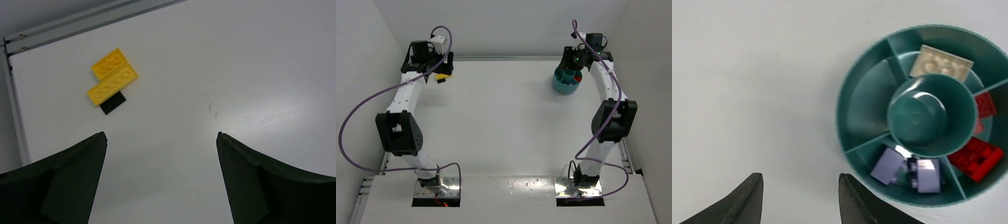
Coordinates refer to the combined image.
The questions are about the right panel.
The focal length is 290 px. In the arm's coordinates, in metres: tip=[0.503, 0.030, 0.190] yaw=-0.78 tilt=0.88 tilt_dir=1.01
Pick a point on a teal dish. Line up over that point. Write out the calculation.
Teal dish: at (840, 115)
Going straight down, the gripper lands at: (845, 155)
Error right in the image ≈ 0.004 m
Error up in the image ≈ 0.042 m
Image right, in the arm's axes = (cos(yaw), sin(yaw)) = (cos(-0.78), sin(-0.78)) = (0.711, -0.703)
Image up, in the arm's axes = (-sin(yaw), cos(yaw)) = (0.703, 0.711)
Move = error right × image right + error up × image up = 0.004 × (0.711, -0.703) + 0.042 × (0.703, 0.711) = (0.032, 0.027) m
New position = tip + move = (0.503, 0.030) + (0.032, 0.027) = (0.535, 0.057) m
Distance to move = √(0.032² + 0.027²) = 0.042 m
Lined up before moving (within 0.02 m)? 0.042 ≥ 0.02, so no
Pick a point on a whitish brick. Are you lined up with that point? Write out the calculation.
Whitish brick: at (943, 63)
Going straight down, the gripper lands at: (845, 155)
Error right in the image ≈ 0.099 m
Error up in the image ≈ 0.091 m
Image right, in the arm's axes = (cos(yaw), sin(yaw)) = (cos(-0.78), sin(-0.78)) = (0.711, -0.703)
Image up, in the arm's axes = (-sin(yaw), cos(yaw)) = (0.703, 0.711)
Move = error right × image right + error up × image up = 0.099 × (0.711, -0.703) + 0.091 × (0.703, 0.711) = (0.134, -0.005) m
New position = tip + move = (0.503, 0.030) + (0.134, -0.005) = (0.637, 0.025) m
Distance to move = √(0.134² + (-0.005)²) = 0.134 m
Lined up (within 0.02 m)? 0.134 ≥ 0.02, so no
